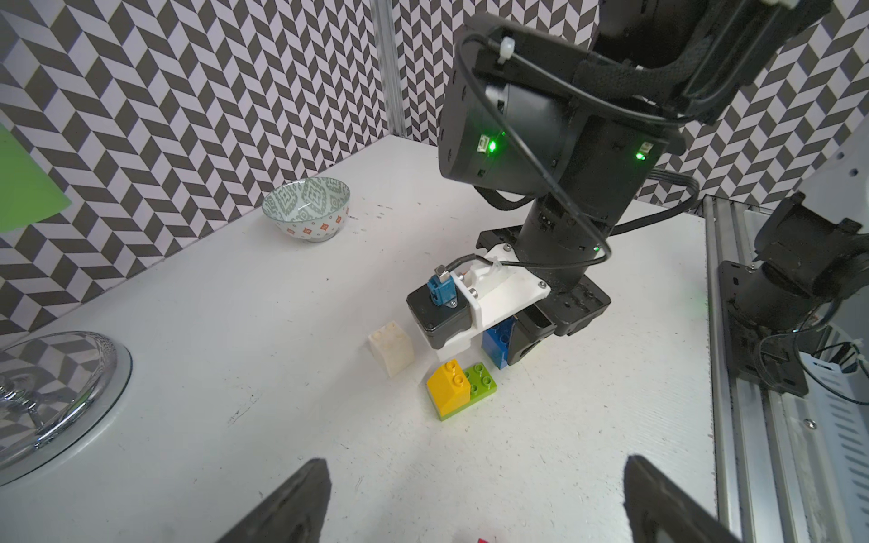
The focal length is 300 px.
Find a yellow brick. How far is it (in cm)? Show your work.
Position in the image: (448, 383)
Opposite edges: (432, 398), (466, 377)
Size in pixels = √((466 - 432)² + (398 - 377)²) = 40 px
True size ≈ 3.7 cm
Depth = focal length × true size / size in pixels = 300 × 3.7 / 40 = 27.8 cm
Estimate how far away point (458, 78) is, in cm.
14.8
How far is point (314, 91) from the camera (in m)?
0.556
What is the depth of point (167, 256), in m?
0.426
